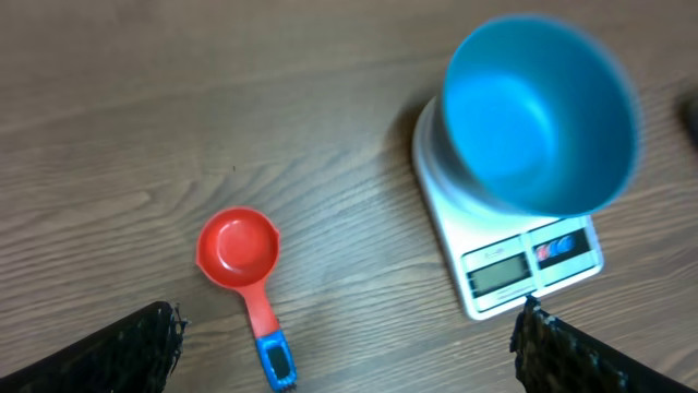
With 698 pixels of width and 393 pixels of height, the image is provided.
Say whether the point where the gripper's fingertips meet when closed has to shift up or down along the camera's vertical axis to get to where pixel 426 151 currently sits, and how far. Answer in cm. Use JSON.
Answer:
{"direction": "up", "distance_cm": 7.6}

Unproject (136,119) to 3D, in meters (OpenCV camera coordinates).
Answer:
(-0.194, -0.071, 0.320)

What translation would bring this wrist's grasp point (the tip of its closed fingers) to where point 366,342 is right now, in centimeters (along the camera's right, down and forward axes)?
(1.5, 9.3, 21.5)

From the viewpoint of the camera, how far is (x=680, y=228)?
39.1 cm

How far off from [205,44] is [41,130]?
0.530 feet

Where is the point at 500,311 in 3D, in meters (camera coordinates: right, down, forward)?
(0.136, 0.104, 0.321)

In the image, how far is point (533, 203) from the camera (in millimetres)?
306

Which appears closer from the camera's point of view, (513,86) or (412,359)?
(412,359)

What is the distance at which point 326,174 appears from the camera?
33.8cm

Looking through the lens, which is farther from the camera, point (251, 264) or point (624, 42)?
point (624, 42)

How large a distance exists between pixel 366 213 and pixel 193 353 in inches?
7.40

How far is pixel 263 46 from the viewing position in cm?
35.7

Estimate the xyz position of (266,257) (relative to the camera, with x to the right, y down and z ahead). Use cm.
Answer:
(-7.0, 4.9, 29.4)

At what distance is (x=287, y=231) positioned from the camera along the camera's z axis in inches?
12.59

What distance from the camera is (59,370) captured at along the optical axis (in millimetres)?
60

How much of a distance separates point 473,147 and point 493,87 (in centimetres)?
6.4

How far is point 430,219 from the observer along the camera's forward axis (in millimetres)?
344

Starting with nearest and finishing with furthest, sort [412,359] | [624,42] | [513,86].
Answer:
[412,359]
[513,86]
[624,42]

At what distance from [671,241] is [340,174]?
37.1 centimetres

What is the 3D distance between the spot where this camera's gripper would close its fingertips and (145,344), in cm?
4.9

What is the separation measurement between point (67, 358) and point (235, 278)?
230mm

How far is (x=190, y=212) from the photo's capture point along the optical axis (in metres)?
0.310

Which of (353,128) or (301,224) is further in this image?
(353,128)

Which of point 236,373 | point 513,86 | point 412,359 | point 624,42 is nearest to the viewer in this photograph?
point 236,373

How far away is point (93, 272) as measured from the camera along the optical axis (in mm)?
287

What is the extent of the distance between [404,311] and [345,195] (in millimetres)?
119

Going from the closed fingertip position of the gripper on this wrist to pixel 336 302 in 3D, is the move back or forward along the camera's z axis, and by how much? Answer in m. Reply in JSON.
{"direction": "forward", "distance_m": 0.218}
